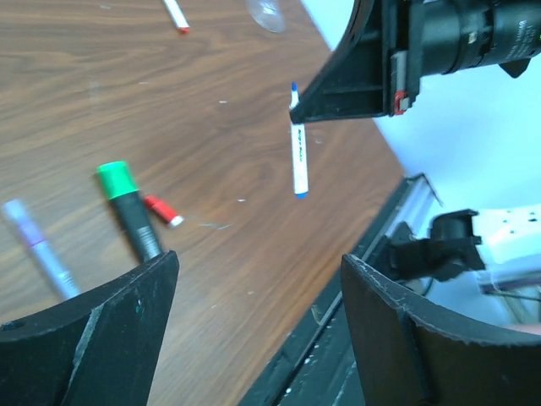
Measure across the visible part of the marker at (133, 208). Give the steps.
Physical size ≈ 2.4 cm
Endpoints: (118, 216), (143, 204)
Size in the image = √((143 - 118)² + (216 - 204)²) = 28 px
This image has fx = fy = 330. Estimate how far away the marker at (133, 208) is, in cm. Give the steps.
Depth = focal length · physical size / size in the image = 330 · 2.4 / 28 = 28.3 cm
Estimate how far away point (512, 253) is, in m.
0.426
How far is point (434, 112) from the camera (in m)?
0.696
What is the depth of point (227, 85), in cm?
46.0
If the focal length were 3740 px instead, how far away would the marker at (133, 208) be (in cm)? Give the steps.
Depth = focal length · physical size / size in the image = 3740 · 2.4 / 28 = 320.6 cm
